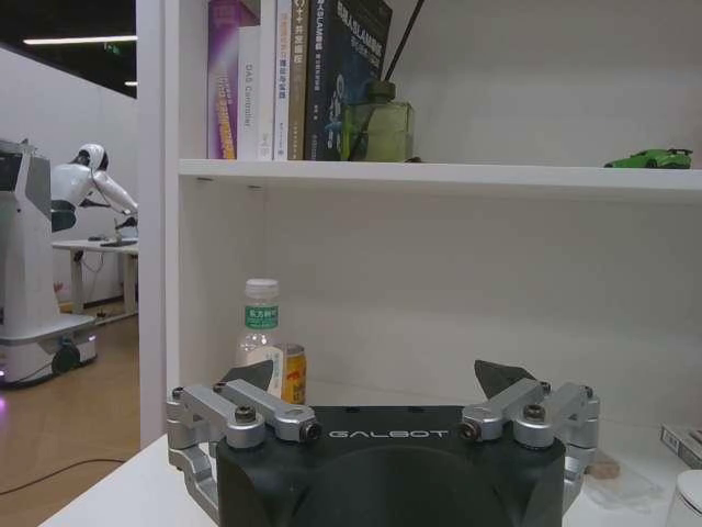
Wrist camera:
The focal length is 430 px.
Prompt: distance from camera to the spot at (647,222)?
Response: approximately 60.8cm

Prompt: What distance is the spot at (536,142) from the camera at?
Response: approximately 63.2cm

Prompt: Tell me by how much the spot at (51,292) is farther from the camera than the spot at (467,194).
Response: approximately 192.5cm

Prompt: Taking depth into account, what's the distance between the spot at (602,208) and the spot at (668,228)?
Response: approximately 9.1cm

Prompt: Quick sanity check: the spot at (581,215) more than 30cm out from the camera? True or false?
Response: true

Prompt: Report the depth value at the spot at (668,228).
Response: approximately 60.2cm

